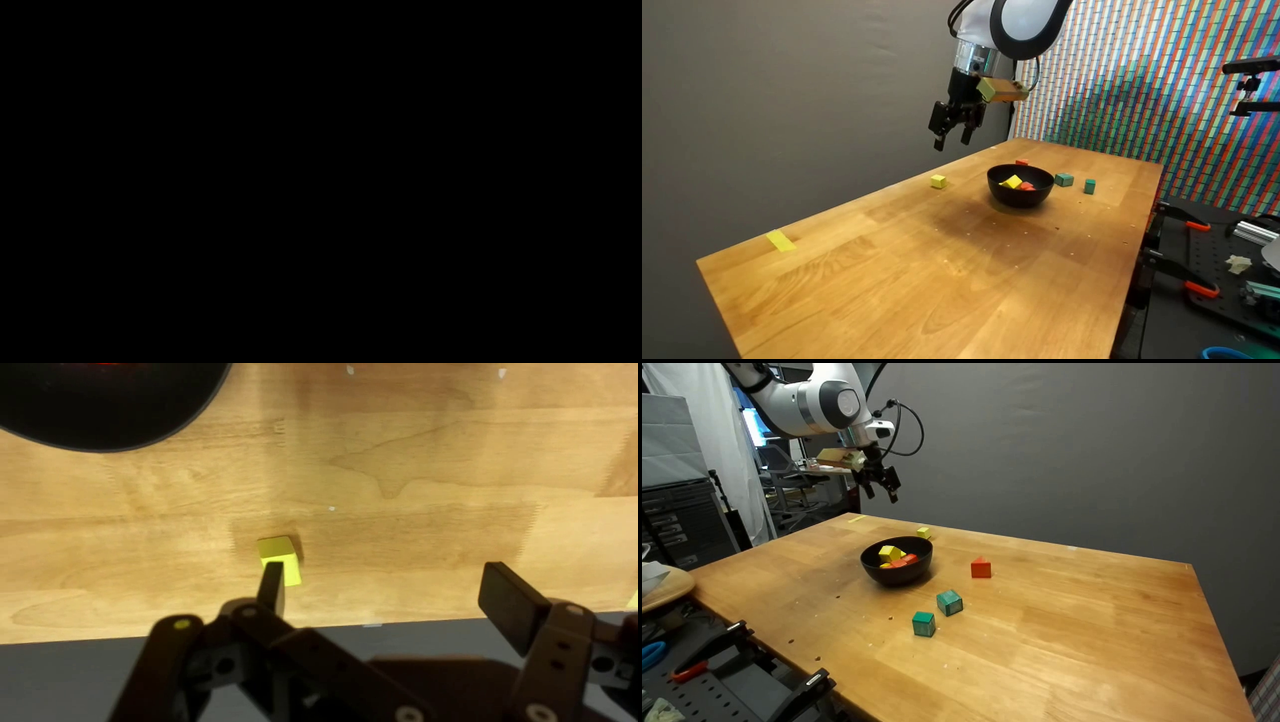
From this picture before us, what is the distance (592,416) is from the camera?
0.905ft

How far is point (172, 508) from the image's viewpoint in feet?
0.975

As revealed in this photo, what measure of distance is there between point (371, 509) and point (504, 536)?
13.1cm

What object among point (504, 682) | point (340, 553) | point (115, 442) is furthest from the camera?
point (340, 553)

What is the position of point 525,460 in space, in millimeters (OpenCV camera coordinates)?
(164, -68, 293)

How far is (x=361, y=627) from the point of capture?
16.03 inches

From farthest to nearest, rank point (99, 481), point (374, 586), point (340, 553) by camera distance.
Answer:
point (374, 586)
point (340, 553)
point (99, 481)

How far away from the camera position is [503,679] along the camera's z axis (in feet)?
0.287

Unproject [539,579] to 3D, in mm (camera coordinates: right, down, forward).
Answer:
(224, 35, 374)

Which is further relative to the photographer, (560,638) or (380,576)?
(380,576)

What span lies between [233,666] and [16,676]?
450 mm

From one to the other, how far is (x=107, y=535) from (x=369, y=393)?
0.241m

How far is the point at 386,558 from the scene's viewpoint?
0.343 m

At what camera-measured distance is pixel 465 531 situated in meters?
0.331

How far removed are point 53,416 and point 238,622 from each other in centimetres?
18.5

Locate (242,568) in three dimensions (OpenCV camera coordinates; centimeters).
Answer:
(-7.3, 2.2, 33.9)

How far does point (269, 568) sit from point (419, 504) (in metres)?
0.201

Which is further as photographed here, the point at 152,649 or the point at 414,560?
the point at 414,560

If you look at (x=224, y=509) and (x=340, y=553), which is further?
(x=340, y=553)

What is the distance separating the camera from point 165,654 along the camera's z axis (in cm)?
9.3

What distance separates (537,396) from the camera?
0.865ft

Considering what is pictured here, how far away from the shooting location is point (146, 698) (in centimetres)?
7.9

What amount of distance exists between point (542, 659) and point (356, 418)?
215mm
